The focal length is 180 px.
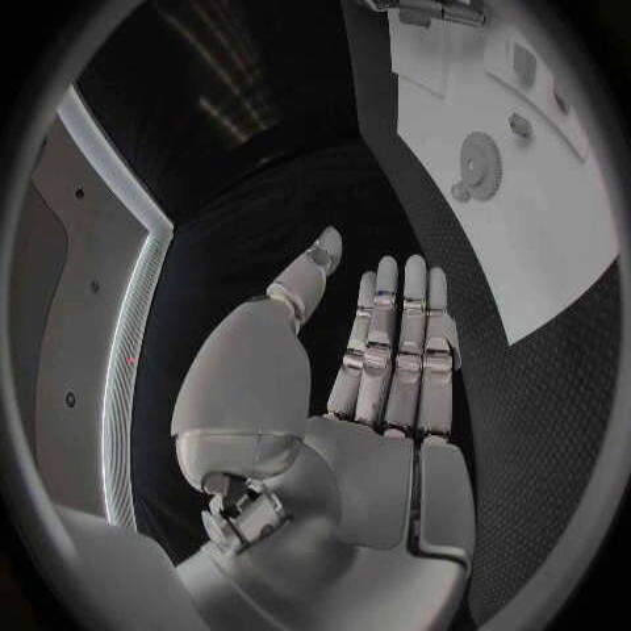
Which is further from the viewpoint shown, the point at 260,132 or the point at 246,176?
the point at 246,176

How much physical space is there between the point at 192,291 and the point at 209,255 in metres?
0.202

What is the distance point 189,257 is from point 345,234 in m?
1.052

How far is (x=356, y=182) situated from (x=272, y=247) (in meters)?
0.506

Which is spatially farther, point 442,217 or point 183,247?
point 183,247

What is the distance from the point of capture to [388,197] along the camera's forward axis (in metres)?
0.715

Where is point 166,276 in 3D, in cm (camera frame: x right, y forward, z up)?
(-117.6, 107.0, 24.1)

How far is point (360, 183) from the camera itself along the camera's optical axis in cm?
79.6

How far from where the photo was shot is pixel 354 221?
73.5 centimetres

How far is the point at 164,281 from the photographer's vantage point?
1.055m

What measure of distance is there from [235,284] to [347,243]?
545 millimetres

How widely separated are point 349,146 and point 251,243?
76.5 centimetres

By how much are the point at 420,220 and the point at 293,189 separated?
798 mm

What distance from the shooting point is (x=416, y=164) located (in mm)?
281

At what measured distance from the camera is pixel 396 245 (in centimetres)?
63.3

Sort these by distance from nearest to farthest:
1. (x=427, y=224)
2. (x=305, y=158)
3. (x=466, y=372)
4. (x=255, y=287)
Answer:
(x=466, y=372) < (x=427, y=224) < (x=255, y=287) < (x=305, y=158)

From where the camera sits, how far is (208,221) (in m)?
1.100

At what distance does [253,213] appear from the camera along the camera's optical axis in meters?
0.961

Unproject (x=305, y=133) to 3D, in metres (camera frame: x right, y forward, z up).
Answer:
(-0.081, 0.919, 0.938)

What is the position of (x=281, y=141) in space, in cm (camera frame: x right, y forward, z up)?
(-24.0, 95.1, 92.2)

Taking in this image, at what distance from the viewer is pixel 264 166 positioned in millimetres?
1079

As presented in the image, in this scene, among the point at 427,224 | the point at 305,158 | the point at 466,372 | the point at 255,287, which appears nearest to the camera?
the point at 466,372

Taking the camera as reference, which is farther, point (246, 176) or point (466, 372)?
point (246, 176)
